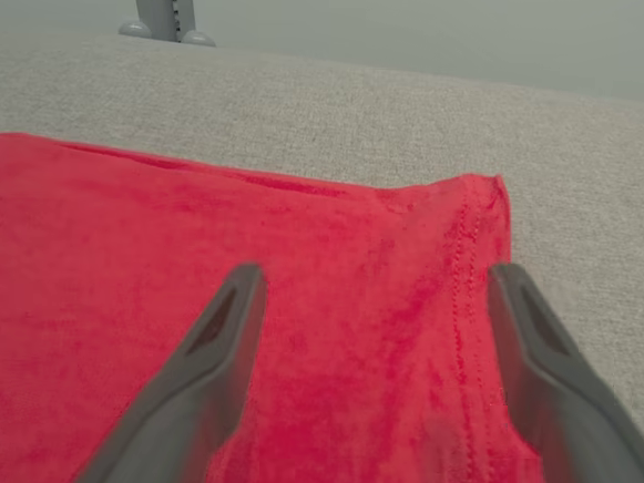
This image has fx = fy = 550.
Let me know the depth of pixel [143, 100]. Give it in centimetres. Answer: 25.0
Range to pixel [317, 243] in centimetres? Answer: 17.6
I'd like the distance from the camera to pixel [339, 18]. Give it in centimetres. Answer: 57.7
